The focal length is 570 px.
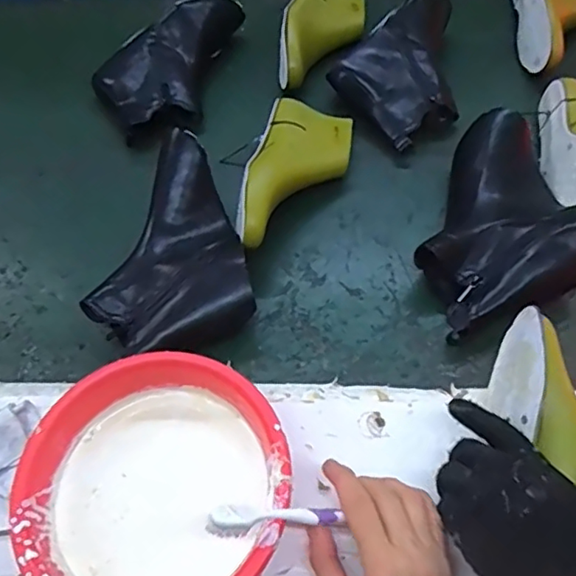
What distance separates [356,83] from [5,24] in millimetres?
655

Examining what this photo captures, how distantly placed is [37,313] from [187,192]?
21.0 centimetres

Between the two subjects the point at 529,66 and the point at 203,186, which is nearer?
the point at 203,186

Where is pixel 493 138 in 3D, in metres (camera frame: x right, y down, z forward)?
(0.233, -0.170, 0.649)

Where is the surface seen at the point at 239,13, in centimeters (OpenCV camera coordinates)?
(-7.5, -42.1, 87.3)

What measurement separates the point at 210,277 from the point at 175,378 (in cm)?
13.5

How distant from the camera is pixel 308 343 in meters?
0.582

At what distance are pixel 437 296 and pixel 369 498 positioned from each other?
25.4cm

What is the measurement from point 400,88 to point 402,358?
0.355m

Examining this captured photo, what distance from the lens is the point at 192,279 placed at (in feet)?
1.877

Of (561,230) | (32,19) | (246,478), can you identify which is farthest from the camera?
(32,19)

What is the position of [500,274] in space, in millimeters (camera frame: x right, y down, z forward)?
(209, -13, 565)

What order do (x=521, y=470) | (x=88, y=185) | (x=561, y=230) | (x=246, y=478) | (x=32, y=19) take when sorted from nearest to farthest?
(x=521, y=470) → (x=246, y=478) → (x=561, y=230) → (x=88, y=185) → (x=32, y=19)

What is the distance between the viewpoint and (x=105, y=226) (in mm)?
696

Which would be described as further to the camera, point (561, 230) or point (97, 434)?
point (561, 230)

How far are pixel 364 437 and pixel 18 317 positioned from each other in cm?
39.1

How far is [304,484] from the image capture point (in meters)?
0.472

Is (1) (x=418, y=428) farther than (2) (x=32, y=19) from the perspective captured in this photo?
No

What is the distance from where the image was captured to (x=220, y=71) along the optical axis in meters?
0.846

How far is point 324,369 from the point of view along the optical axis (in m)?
0.564

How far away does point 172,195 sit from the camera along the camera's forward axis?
62.5cm

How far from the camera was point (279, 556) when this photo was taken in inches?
17.55

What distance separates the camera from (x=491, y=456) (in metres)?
0.404
